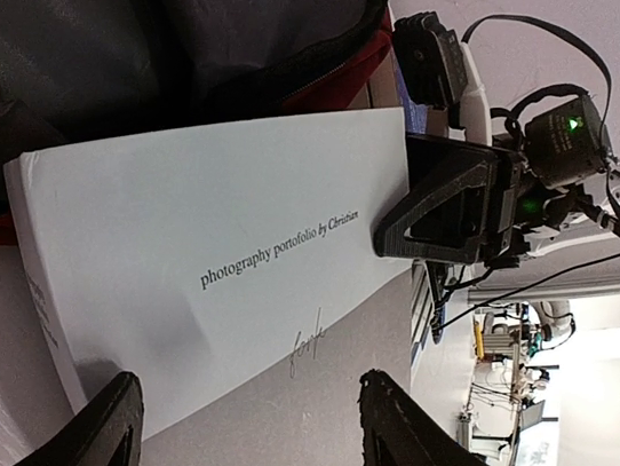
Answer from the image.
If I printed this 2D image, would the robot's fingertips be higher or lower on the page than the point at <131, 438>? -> Higher.
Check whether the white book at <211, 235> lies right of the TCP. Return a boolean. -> False
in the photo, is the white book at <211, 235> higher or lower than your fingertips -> Higher.
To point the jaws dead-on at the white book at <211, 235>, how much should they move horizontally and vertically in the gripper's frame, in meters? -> Left 0.014 m and up 0.027 m.
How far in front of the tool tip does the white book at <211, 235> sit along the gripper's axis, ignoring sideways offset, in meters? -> Around 0.035 m.
